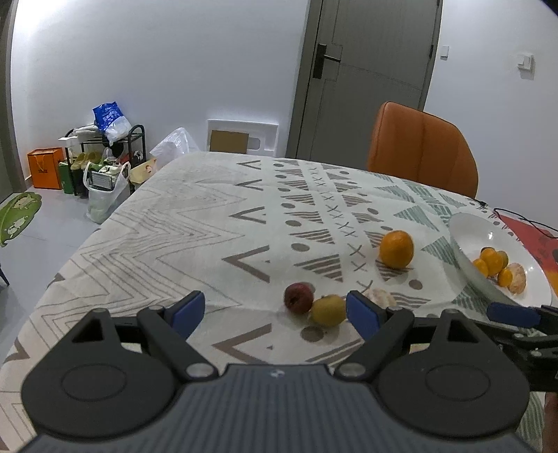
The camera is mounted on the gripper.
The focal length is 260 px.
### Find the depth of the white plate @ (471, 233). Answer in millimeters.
314 millimeters

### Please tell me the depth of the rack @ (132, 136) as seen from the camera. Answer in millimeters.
1463 millimeters

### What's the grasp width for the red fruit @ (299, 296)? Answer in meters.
0.02 meters

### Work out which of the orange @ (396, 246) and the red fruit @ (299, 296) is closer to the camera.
the red fruit

